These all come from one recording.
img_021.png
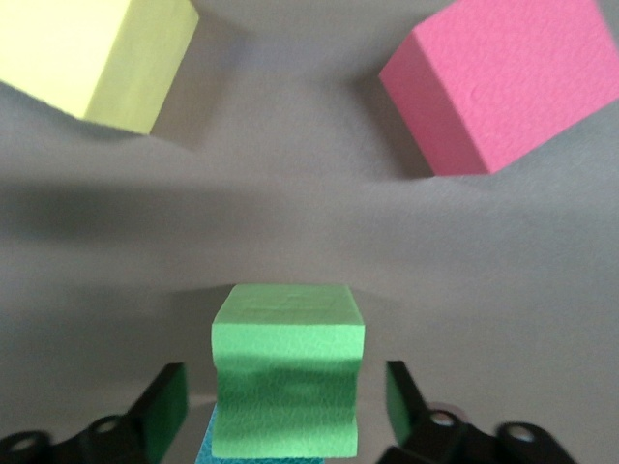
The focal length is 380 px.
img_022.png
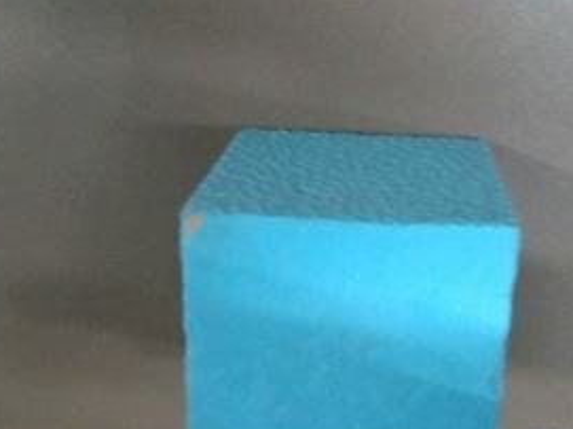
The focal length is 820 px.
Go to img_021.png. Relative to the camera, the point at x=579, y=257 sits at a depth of 0.205 m.
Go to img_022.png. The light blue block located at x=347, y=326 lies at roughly 0.142 m from the camera.
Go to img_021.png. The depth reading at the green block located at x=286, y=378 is 0.145 m.
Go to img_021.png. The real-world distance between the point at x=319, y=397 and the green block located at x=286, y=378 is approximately 0.015 m.
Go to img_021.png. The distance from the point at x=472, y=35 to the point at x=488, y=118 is 0.029 m.
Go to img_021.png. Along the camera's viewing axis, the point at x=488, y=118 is 0.133 m out.
